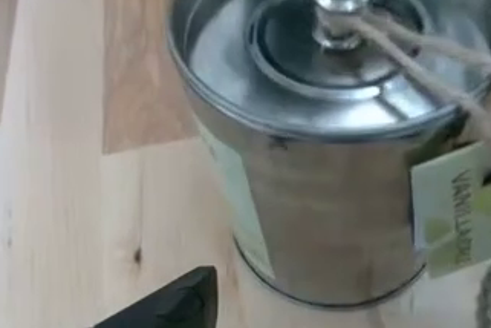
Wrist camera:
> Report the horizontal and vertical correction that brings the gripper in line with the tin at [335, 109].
0.7 centimetres to the left and 4.0 centimetres up.
